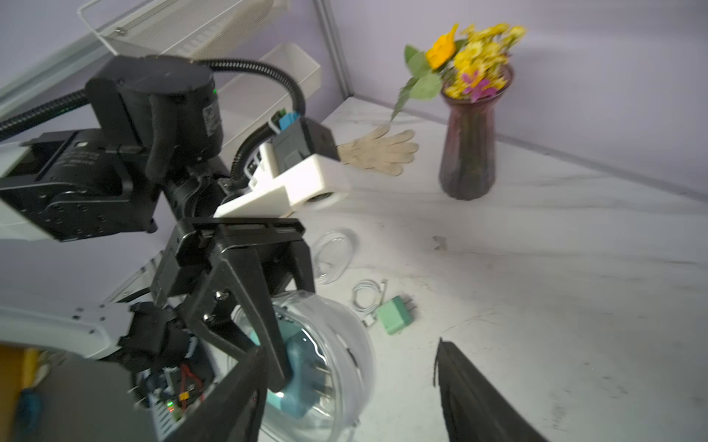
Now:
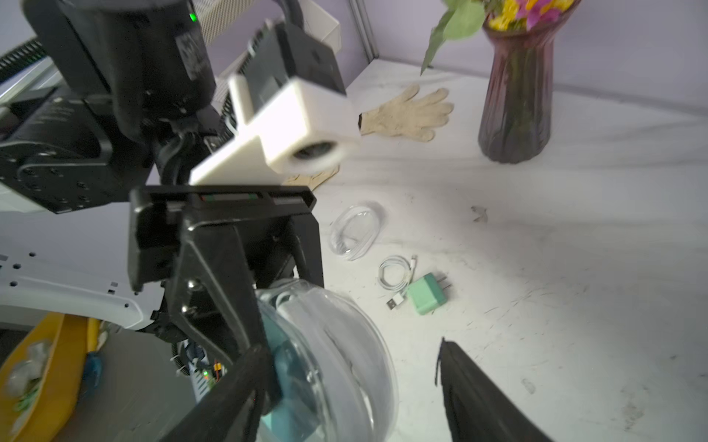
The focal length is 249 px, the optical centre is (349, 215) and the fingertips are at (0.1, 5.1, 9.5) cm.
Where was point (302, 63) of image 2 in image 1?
[317, 143]
